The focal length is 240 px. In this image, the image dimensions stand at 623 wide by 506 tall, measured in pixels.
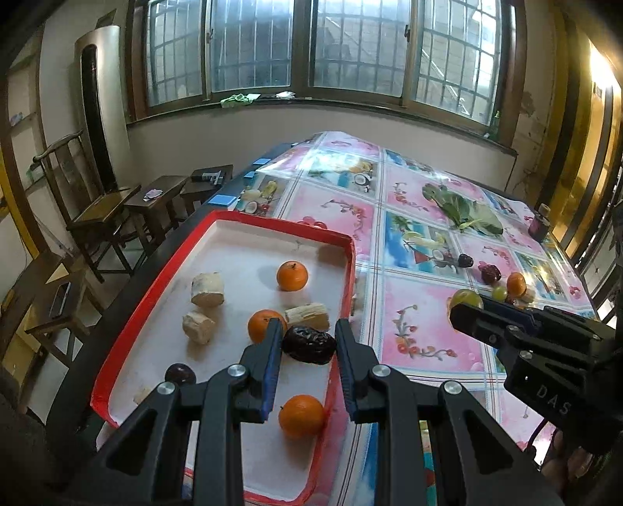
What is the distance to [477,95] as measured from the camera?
971mm

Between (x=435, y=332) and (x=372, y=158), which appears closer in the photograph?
(x=435, y=332)

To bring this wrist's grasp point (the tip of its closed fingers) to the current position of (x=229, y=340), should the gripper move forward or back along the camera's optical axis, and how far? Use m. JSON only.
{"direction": "forward", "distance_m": 0.086}

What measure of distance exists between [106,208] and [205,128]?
789 mm

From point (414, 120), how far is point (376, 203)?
3.453ft

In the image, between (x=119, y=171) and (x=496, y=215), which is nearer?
(x=496, y=215)

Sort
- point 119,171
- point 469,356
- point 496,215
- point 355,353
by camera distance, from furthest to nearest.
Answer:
point 119,171, point 496,215, point 469,356, point 355,353

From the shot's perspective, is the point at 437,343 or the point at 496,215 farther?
the point at 496,215

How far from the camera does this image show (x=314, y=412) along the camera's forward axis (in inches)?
5.87

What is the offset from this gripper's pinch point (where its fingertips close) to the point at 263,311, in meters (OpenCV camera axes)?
(-0.041, 0.009, 0.081)

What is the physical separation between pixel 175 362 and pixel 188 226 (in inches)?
9.34

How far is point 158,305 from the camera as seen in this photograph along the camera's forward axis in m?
0.227

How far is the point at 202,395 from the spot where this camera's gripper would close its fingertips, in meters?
0.073

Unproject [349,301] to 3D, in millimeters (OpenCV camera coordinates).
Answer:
(39, 37, 229)

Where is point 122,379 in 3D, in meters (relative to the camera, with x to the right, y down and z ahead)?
(-0.185, 0.115, 0.163)

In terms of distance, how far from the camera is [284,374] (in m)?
0.198

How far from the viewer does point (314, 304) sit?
8.81 inches

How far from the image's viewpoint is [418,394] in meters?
0.070

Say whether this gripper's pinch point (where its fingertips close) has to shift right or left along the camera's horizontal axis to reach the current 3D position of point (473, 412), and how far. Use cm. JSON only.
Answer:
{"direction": "right", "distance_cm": 5.2}

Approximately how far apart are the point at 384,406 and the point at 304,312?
15.4 cm

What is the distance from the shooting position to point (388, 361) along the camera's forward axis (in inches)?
8.35

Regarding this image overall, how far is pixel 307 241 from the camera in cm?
32.0

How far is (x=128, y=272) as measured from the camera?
3.714 ft

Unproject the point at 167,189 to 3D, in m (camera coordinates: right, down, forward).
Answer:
(-0.764, -0.399, 1.090)

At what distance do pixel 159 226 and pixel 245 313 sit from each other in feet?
3.746

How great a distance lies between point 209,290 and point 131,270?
1.343 m

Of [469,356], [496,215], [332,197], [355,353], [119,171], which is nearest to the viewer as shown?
[355,353]
